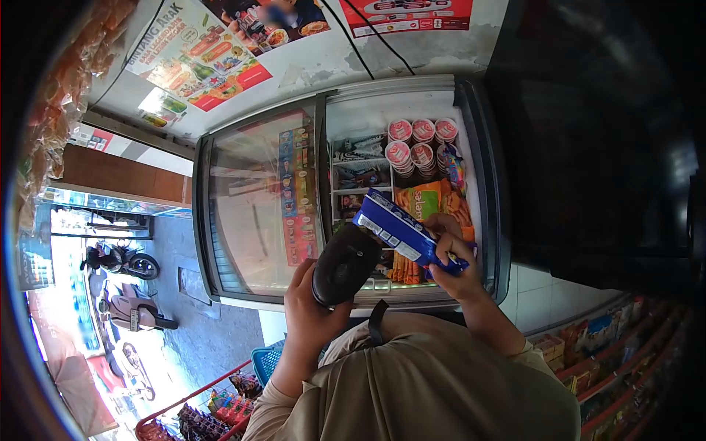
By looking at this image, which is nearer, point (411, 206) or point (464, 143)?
point (464, 143)

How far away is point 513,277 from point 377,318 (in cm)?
123.9

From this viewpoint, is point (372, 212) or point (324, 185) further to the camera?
point (324, 185)

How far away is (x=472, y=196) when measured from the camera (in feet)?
1.86

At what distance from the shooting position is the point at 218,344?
1.87 metres

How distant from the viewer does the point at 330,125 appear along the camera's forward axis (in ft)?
2.23

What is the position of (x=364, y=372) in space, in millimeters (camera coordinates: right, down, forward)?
(7, 177, 235)

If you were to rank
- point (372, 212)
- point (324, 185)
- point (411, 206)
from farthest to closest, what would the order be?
point (411, 206) → point (324, 185) → point (372, 212)

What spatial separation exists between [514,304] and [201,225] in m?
1.75

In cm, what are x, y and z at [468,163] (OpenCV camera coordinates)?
(30.8, -17.8, 56.3)

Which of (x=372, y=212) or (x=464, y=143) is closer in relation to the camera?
(x=372, y=212)

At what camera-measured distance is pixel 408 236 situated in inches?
11.52

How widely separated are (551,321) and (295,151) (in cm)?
186.1

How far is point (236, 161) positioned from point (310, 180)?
1.536 feet

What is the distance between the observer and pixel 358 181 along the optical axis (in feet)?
2.68

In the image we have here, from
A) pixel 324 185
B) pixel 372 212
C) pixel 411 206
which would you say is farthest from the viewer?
pixel 411 206

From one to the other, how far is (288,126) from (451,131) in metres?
0.54

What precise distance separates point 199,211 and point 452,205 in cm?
87.1

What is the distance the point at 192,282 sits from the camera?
2020 mm

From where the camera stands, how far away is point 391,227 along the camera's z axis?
29.5cm

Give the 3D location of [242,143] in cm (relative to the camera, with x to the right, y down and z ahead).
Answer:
(-54.5, -39.3, 90.9)

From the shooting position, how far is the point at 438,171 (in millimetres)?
768

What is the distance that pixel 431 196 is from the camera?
660mm
